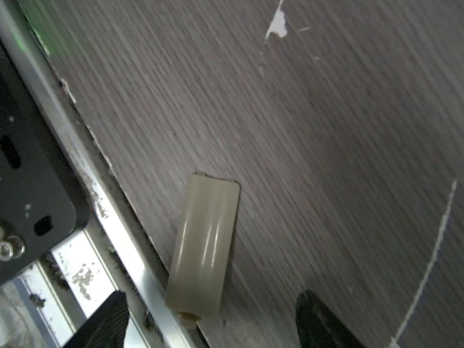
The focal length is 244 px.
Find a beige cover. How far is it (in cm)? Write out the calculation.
Pixel: (205, 241)
Opposite edges: (175, 245), (231, 258)
Apparent size = √((231 − 175)² + (258 − 245)²) = 57 px
Real size ≈ 2.6 cm
Distance from the camera = focal length × real size / apparent size = 244 × 2.6 / 57 = 11.1 cm
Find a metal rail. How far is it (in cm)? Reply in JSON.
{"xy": [91, 207], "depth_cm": 11.9}
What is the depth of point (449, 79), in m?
0.101
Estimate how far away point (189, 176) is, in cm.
11.5
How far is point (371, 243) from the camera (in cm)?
10.6
